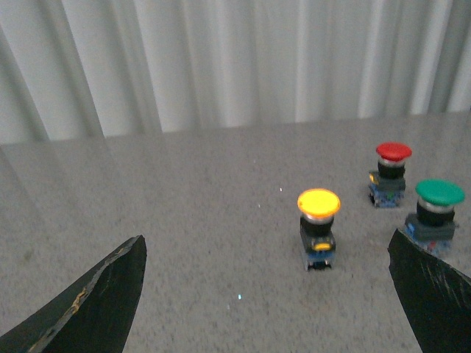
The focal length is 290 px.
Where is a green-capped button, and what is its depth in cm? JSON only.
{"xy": [437, 191], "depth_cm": 26.9}
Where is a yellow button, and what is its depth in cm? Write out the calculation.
Pixel: (316, 202)
Edge pixels: (297, 203), (340, 203)
Span in pixels = 340 − 297 = 43 px
Actual span ≈ 3.8 cm
Depth = focal length × actual span ÷ span in pixels = 290 × 3.8 ÷ 43 = 25.6 cm
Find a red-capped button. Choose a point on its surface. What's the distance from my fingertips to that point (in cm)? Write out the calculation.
Where the fingertips would meet: pixel (261, 242), depth ≈ 10.2 cm
Red-capped button: pixel (391, 151), depth ≈ 34.2 cm
Ahead = object depth − fingertip depth = 34.2 − 10.2 = 24.0 cm
Right of the fingertips ≈ 17.4 cm
Down from the fingertips ≈ -5.6 cm
Total distance = √(ahead² + right² + down²) = √(24.0² + 17.4² + (-5.6)²) = 30.2 cm
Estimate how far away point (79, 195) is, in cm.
47.9
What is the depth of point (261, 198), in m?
0.419
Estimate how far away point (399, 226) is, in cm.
34.1
